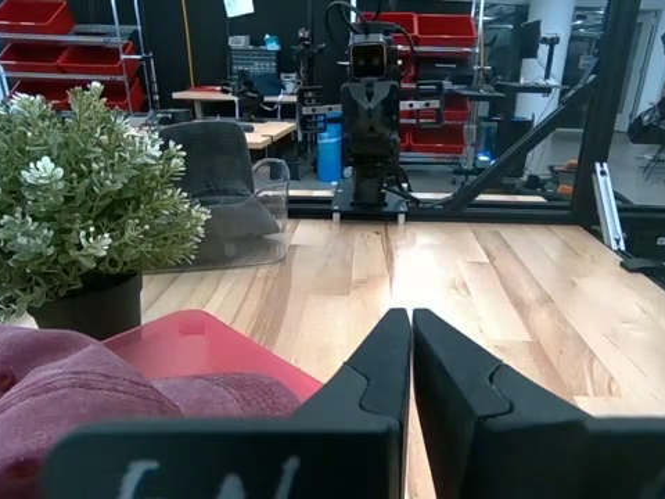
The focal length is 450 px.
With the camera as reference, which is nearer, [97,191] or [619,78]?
[97,191]

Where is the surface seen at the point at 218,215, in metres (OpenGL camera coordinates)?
(-0.136, 0.041, -0.554)

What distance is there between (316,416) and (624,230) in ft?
2.781

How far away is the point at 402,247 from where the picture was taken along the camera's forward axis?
2.132 feet

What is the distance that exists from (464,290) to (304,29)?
525.2 centimetres

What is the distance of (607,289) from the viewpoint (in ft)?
1.709

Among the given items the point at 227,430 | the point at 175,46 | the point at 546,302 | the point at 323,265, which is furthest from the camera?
the point at 175,46

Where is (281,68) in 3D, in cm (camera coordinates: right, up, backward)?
(-58.5, 213.6, -538.0)

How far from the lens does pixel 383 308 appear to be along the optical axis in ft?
1.603

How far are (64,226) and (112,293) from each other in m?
0.078

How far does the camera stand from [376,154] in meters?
0.717

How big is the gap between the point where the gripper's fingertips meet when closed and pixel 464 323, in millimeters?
370

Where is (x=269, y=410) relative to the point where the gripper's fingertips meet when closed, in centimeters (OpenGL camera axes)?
(-5.4, -6.9, -14.1)

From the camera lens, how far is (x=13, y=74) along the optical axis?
5.136 meters

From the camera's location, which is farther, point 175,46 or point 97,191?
point 175,46

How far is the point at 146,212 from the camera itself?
34.1 cm

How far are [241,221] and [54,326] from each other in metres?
0.254

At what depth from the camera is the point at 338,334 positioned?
0.440m

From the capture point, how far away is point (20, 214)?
11.70 inches

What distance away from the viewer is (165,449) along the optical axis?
3.5 cm

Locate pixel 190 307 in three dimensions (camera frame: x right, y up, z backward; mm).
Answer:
(-151, -62, -494)

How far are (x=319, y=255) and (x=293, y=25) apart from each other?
528.6cm

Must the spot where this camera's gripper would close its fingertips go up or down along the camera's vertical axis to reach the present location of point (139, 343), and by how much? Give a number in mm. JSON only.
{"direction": "down", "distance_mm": 46}

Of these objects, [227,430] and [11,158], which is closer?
[227,430]

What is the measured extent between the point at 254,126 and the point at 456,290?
2.187m

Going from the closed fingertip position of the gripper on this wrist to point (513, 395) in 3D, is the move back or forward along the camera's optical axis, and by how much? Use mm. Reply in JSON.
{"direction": "back", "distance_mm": 46}

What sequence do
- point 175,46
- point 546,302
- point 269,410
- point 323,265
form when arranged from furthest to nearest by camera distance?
1. point 175,46
2. point 323,265
3. point 546,302
4. point 269,410
